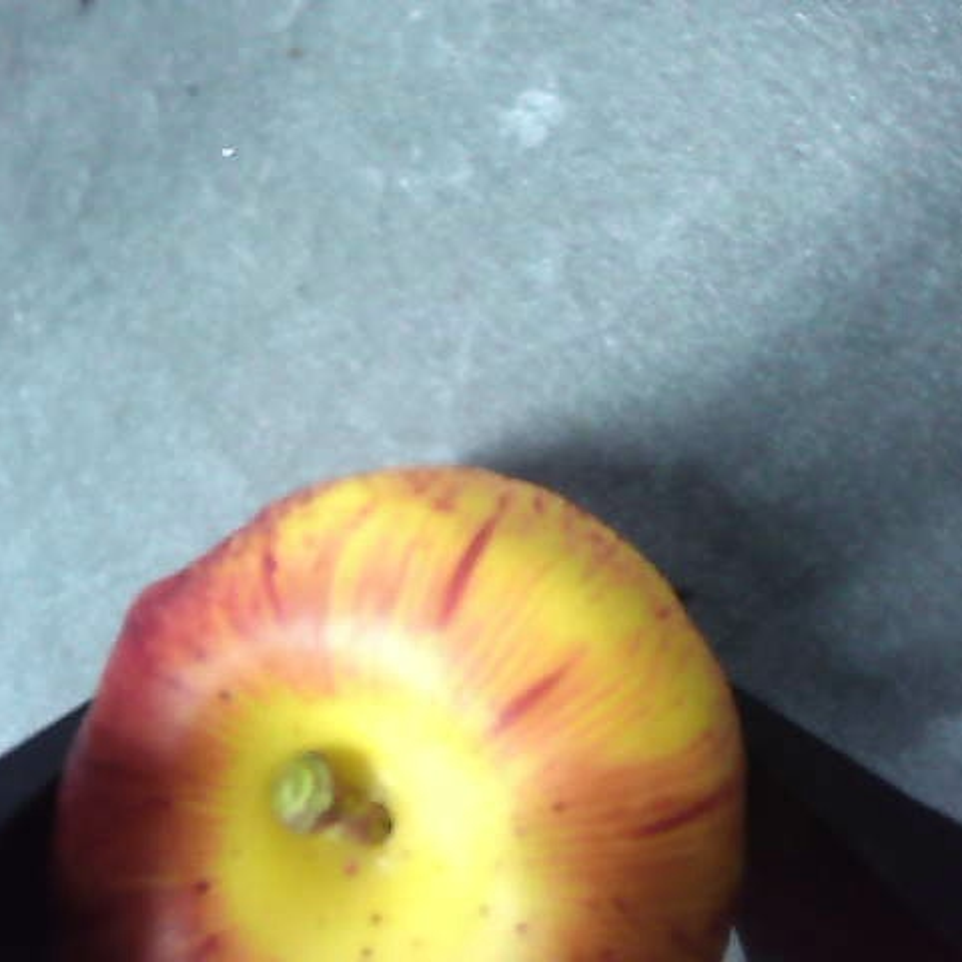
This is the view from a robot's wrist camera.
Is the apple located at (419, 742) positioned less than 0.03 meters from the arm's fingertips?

No

